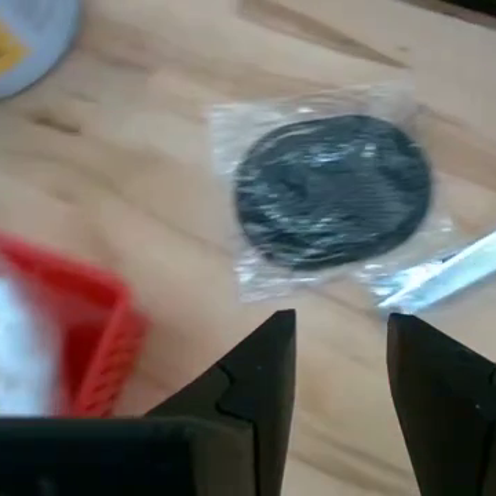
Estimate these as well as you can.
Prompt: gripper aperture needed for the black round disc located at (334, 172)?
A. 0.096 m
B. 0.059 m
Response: A. 0.096 m

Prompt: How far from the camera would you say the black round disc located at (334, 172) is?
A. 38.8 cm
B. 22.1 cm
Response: B. 22.1 cm

